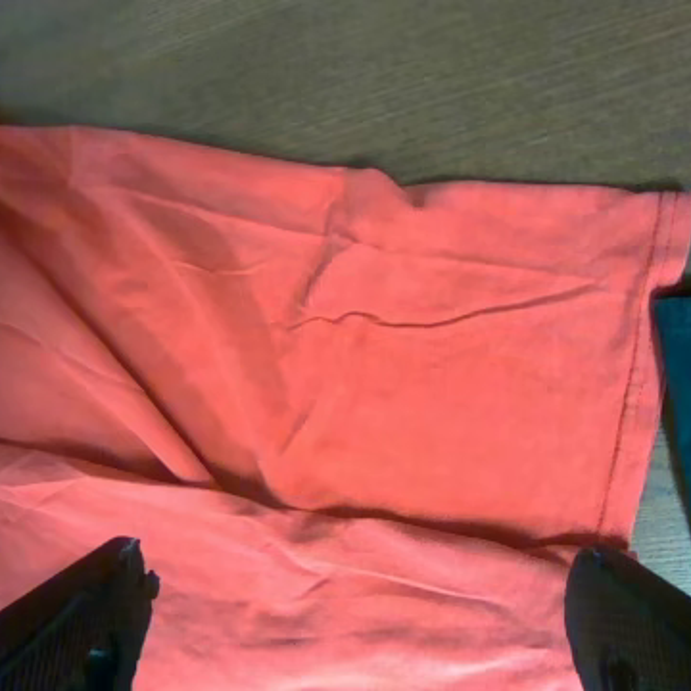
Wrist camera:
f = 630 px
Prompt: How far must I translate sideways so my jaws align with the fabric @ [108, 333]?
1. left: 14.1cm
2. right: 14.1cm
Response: 1. left: 14.1cm

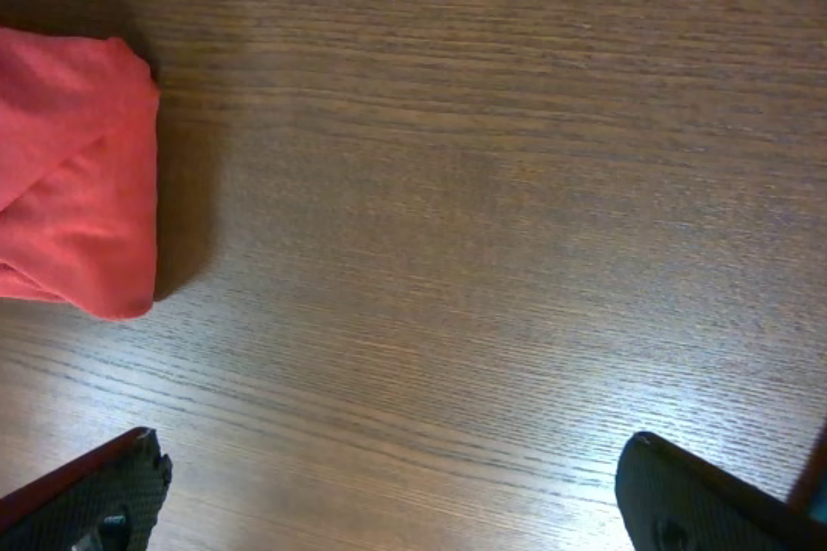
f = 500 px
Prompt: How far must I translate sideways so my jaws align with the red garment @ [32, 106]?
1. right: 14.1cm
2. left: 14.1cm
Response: 2. left: 14.1cm

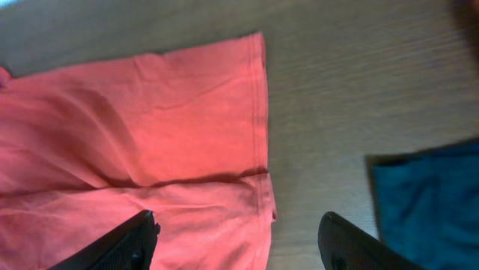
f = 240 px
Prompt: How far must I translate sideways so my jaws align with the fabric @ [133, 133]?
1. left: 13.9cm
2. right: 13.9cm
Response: 1. left: 13.9cm

